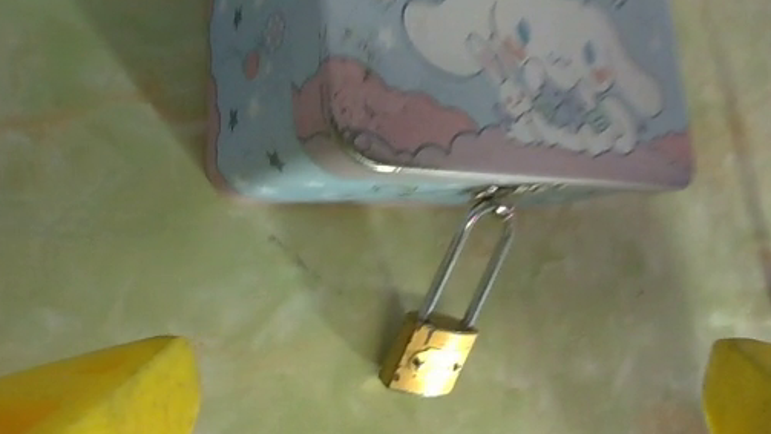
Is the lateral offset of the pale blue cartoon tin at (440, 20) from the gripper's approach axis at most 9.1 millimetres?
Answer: No.
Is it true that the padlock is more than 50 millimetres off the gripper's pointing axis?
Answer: Yes.
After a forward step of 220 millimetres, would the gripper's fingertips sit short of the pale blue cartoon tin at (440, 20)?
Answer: No.
